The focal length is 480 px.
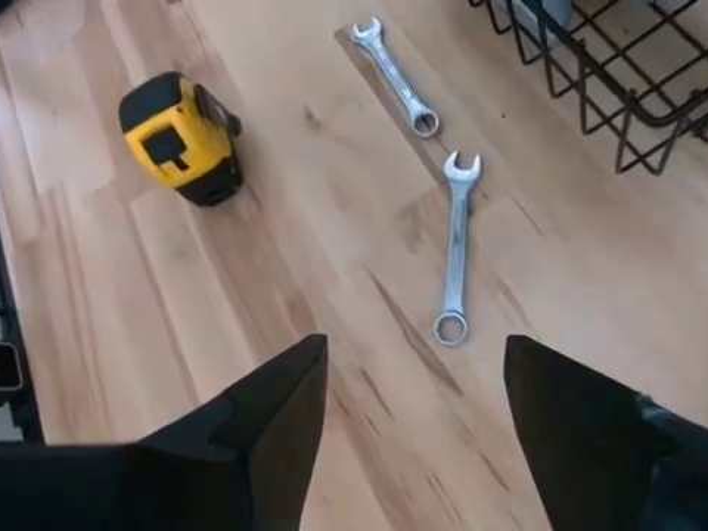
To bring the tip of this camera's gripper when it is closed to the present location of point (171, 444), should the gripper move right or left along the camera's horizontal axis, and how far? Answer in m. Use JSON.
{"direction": "left", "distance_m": 0.037}

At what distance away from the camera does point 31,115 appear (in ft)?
1.629

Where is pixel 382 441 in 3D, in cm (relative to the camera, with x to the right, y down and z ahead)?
(1.8, 10.7, 28.7)

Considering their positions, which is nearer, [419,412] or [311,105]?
[419,412]

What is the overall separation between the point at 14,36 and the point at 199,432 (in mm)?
665

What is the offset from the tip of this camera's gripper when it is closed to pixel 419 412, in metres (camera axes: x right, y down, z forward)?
(0.024, 0.069, 0.175)

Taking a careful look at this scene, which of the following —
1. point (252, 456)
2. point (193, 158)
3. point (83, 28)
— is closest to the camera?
point (252, 456)

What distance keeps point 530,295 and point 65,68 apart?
506 millimetres

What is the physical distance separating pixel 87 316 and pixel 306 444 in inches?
14.92

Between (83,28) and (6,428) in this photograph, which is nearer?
(6,428)

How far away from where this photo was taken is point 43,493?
0.116 feet

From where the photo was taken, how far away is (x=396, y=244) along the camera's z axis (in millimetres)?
318

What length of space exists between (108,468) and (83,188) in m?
0.474

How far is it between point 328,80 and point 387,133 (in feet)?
0.241

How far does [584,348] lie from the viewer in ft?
0.855

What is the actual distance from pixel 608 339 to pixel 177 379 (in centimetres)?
28.8

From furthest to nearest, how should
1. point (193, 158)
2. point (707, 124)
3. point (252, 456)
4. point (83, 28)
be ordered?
point (83, 28) → point (193, 158) → point (707, 124) → point (252, 456)

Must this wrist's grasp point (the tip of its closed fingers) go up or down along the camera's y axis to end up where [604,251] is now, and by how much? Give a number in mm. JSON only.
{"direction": "up", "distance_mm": 27}

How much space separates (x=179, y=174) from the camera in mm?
337

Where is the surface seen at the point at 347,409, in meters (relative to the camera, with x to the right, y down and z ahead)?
(-0.004, 0.091, 0.300)

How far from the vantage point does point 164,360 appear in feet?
1.179

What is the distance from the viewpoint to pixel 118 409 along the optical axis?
0.363 metres

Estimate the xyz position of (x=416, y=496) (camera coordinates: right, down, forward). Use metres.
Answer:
(0.036, 0.133, 0.272)

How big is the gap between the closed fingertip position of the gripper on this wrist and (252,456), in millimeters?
58

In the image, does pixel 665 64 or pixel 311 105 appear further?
pixel 311 105

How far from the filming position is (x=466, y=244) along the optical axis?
0.984 ft

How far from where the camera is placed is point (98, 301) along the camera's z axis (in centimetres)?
39.9
